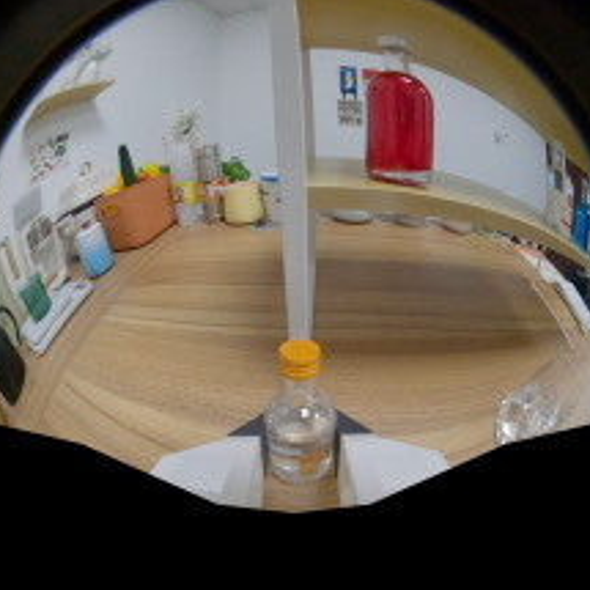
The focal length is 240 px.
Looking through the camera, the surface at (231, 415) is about 17.2 centimeters away.
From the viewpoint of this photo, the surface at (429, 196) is 9.1 centimeters away.
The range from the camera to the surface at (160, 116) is 80.2 centimeters.
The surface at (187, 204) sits 52.3 centimeters from the camera.
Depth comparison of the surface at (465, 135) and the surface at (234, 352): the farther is the surface at (465, 135).
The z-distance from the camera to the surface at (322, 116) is 142.7 centimeters.
